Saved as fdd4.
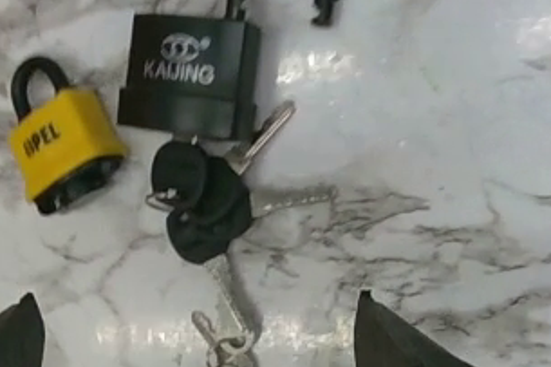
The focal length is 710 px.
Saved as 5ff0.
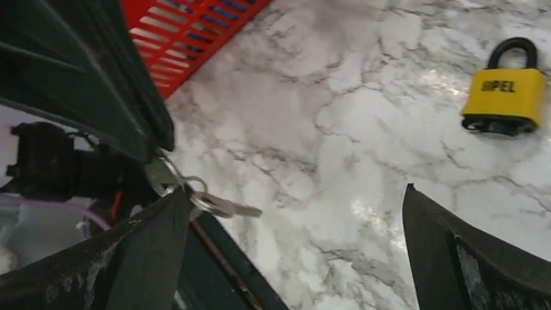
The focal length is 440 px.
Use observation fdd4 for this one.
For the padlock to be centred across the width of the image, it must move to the right.
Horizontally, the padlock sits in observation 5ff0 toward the right.
